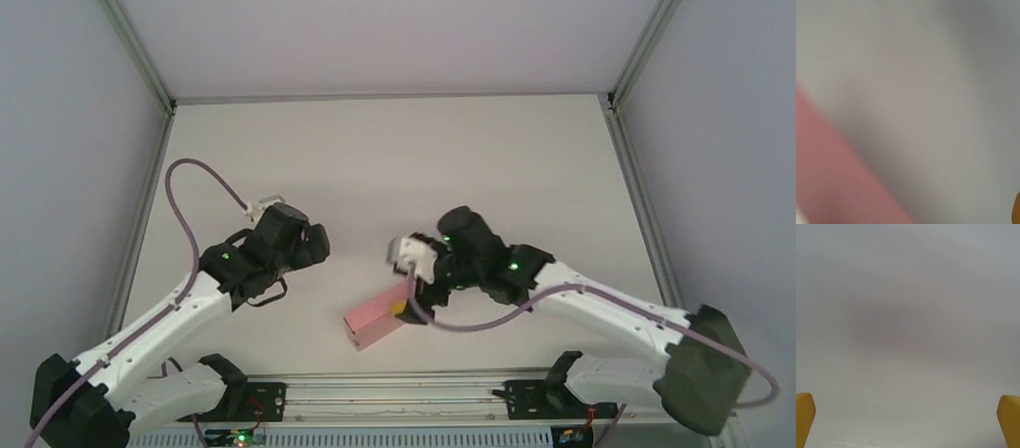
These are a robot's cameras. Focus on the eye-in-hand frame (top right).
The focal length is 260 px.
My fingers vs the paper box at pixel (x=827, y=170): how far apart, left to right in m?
0.030 to the left
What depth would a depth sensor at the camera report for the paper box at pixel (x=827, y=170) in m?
0.137
